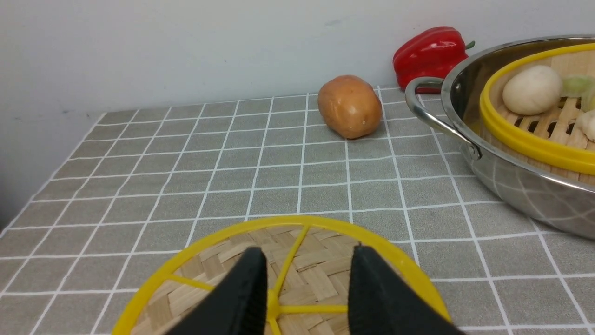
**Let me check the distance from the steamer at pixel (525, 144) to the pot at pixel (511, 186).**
Roughly 1.3 inches.

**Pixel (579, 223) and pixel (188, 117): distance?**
It's about 17.5 inches.

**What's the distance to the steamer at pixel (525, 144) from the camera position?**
I'd estimate 11.8 inches.

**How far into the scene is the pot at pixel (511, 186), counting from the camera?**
Depth: 11.8 inches.

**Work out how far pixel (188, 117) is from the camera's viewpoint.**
Approximately 21.9 inches.

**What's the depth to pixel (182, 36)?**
It's about 21.1 inches away.

